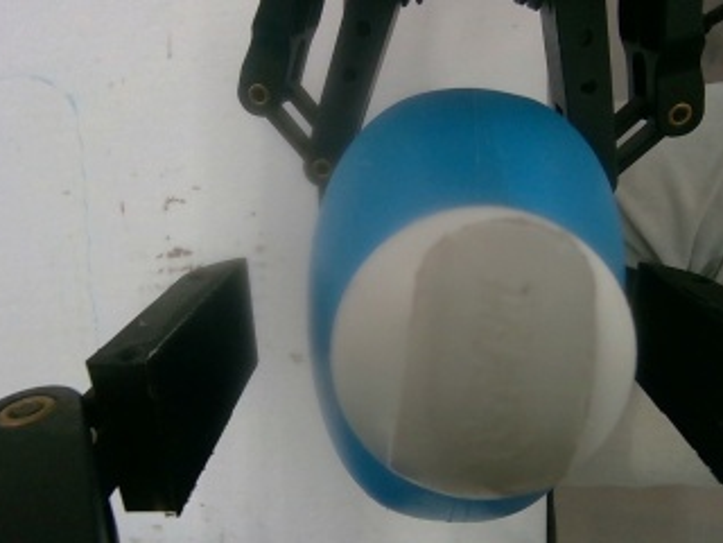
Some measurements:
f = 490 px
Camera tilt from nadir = 7 degrees
